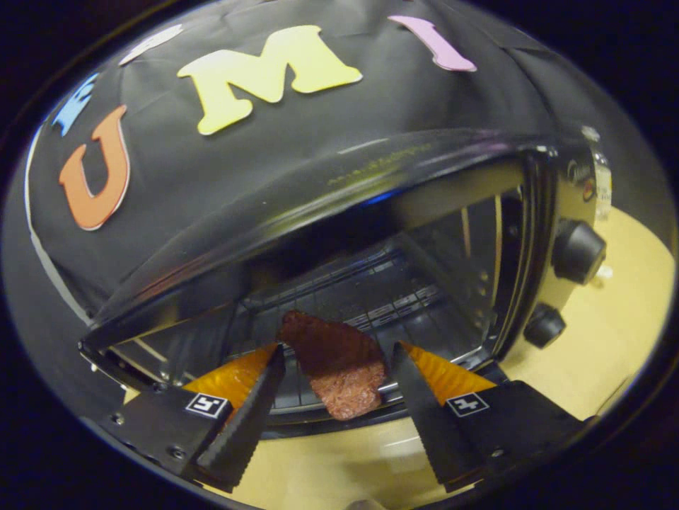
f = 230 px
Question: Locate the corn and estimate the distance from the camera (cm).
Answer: The camera can't see the corn from here.

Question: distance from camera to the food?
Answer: 14.9 centimetres from the camera.

